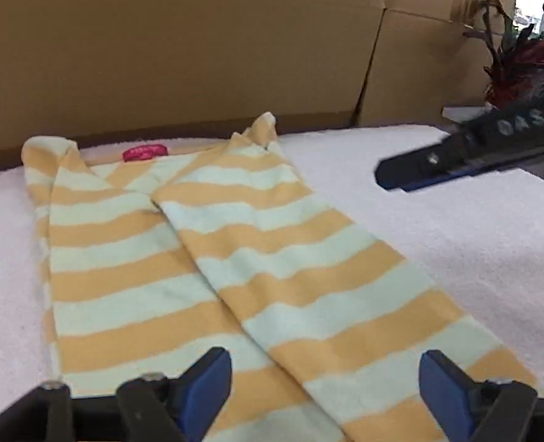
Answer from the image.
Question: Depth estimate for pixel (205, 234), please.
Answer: 27.6 cm.

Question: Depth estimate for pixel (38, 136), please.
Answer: 36.7 cm.

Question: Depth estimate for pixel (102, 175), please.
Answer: 36.8 cm.

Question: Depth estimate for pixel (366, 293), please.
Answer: 24.3 cm.

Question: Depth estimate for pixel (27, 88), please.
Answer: 37.3 cm.

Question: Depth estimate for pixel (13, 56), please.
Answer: 35.1 cm.

